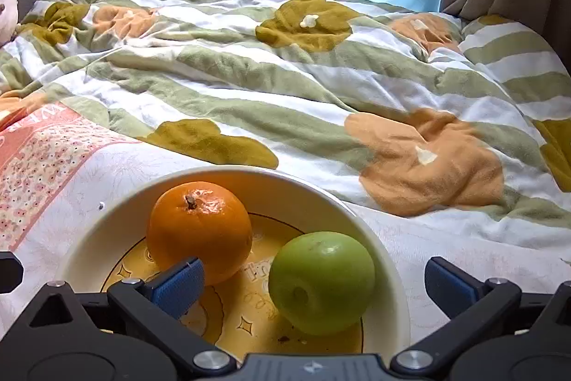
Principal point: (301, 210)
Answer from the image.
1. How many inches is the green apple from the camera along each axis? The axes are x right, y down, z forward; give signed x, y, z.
(0.2, 1.9, 6.0)
